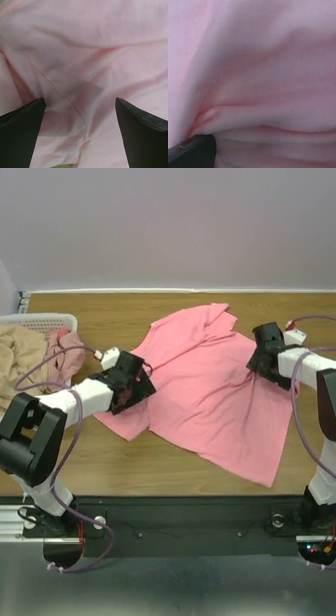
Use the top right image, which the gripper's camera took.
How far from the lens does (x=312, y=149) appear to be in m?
0.151

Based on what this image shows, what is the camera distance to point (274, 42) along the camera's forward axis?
141 millimetres

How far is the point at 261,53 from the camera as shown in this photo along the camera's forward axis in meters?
0.144

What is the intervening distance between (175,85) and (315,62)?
6.4 centimetres

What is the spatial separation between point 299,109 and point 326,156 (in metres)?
0.028

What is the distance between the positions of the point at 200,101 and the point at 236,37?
34mm

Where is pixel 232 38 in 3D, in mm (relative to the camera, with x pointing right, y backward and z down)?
(-8, -143, -19)

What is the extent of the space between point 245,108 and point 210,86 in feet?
0.060

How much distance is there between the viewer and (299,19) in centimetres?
13.7

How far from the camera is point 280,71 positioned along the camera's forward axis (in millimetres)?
145

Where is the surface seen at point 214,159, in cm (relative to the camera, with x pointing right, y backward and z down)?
(-1.7, -15.3, 3.5)

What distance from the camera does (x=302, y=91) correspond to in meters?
0.145

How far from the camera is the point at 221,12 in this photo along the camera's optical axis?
14.1cm

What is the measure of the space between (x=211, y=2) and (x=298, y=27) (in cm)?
3.8

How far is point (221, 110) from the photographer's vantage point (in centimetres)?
15.1

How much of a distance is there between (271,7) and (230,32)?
0.020 m

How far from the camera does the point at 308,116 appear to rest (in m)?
0.143

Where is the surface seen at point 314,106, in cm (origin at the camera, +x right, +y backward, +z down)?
(2.8, -14.3, 1.0)
